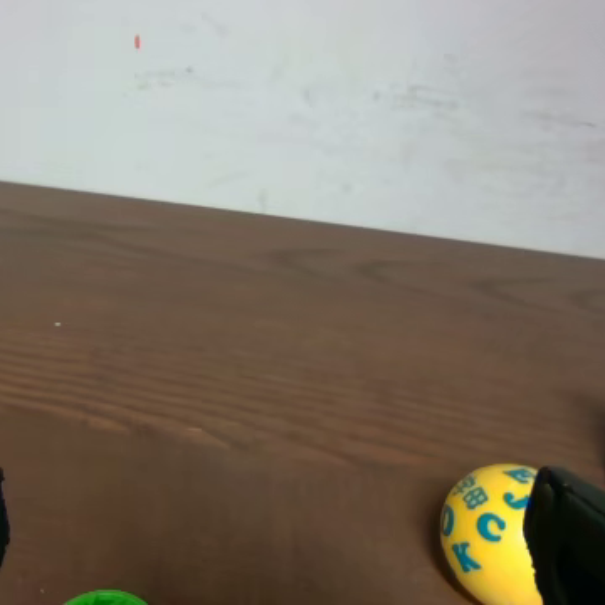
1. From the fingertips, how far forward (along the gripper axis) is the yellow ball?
Roughly 3.7 inches ahead of the tips.
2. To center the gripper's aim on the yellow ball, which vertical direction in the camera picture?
Down in the wrist-cam view.
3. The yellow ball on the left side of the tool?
No.
